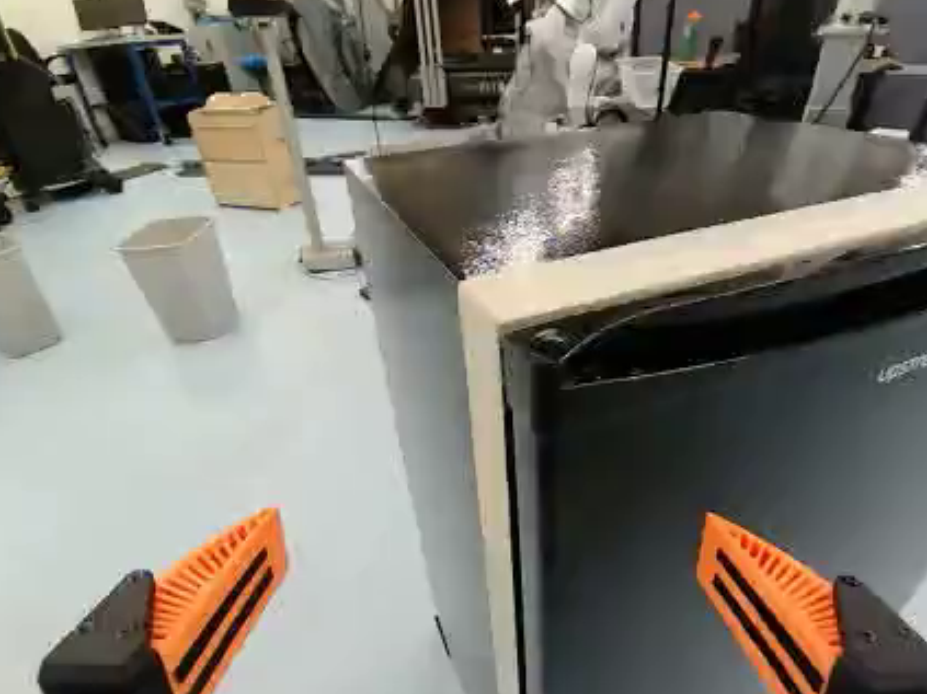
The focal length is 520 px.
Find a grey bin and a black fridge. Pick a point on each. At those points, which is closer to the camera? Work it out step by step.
Grey bin: pixel (174, 255), depth ~ 169.6 cm
Black fridge: pixel (787, 329), depth ~ 24.7 cm
Depths: 24.7 < 169.6
Closer: black fridge
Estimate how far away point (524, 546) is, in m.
0.28
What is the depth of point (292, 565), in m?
1.08
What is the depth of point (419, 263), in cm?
31.6
